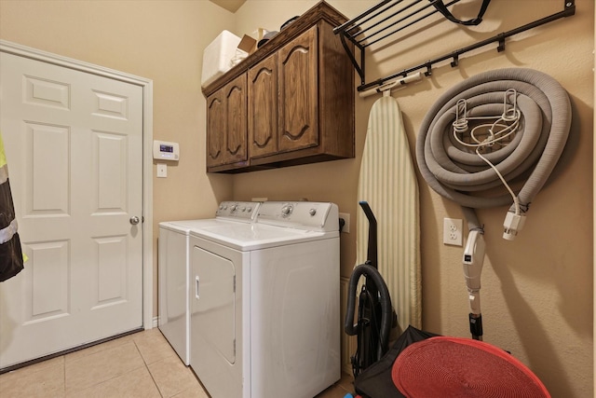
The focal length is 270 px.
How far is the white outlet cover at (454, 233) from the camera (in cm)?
129.8
